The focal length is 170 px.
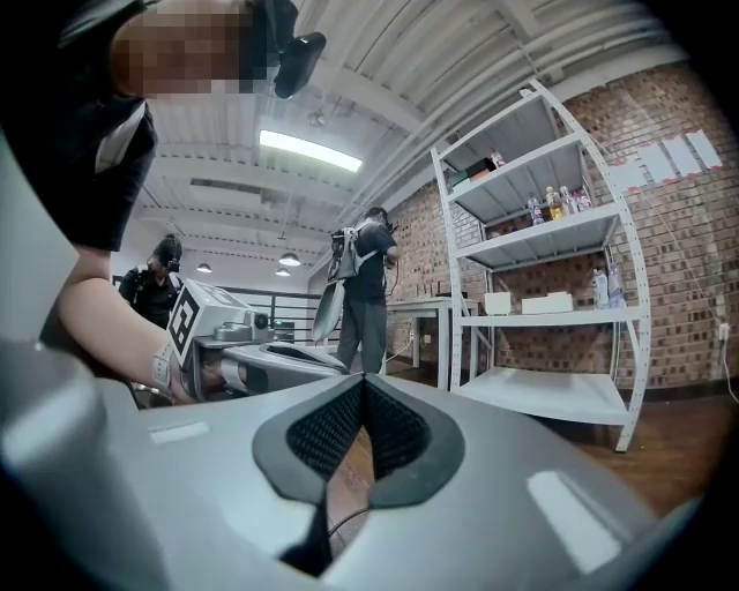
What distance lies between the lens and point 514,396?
65.8cm

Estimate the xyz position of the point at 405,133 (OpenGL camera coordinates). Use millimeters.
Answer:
(438, 1960, -1667)

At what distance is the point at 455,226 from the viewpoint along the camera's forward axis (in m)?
1.619

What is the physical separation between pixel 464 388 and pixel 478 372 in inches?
22.90

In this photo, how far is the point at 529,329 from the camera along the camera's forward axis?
3.256ft

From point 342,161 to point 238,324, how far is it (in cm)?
212.3

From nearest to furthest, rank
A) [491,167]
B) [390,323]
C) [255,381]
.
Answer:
[255,381] < [491,167] < [390,323]

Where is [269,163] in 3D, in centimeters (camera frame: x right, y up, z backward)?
(-147.5, 191.7, -200.6)

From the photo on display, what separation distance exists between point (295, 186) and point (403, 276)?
7.298 feet

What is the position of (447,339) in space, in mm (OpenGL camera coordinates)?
(507, -305, -1070)

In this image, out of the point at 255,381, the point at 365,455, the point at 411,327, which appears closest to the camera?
the point at 255,381

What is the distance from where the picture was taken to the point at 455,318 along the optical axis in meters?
0.950

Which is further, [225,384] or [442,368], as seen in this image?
[442,368]

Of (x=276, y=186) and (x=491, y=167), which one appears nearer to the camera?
(x=491, y=167)

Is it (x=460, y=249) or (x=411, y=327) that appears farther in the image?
(x=411, y=327)

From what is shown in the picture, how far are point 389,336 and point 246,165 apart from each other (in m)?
3.417

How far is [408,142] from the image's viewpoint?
5.274 feet

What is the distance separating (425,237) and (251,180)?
2.730m

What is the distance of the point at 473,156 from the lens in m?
1.017

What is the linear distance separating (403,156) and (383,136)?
361 mm

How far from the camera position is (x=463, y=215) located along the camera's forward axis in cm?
153.2

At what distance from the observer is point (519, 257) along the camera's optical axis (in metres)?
1.007

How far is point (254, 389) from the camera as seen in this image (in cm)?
10.5
